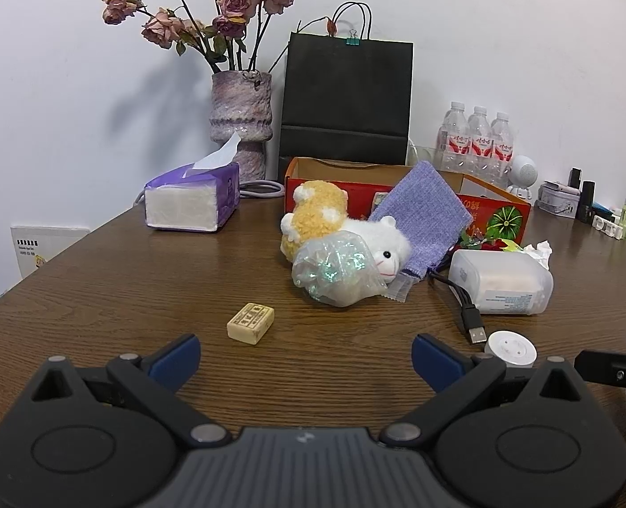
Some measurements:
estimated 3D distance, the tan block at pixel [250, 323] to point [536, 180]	89.4 centimeters.
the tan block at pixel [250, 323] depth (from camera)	21.6 centimeters.
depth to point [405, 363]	20.3 centimeters.
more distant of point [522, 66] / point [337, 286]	Point [522, 66].
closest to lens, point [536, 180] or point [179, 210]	Point [179, 210].
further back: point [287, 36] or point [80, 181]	Point [80, 181].
